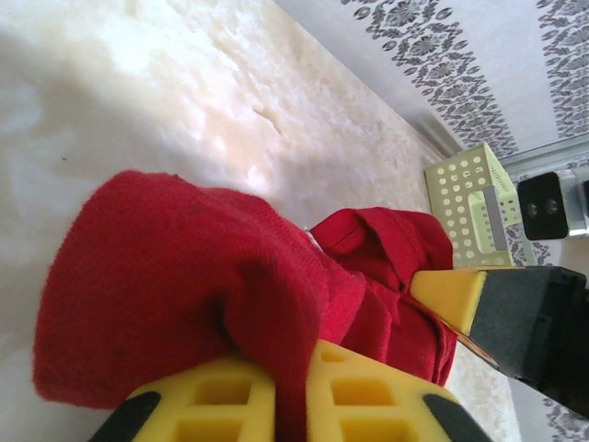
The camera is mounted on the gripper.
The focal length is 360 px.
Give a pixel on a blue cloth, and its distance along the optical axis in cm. Blue cloth not visible.
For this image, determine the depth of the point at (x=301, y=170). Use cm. 26
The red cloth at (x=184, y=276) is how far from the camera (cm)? 7
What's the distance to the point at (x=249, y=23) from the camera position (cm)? 25
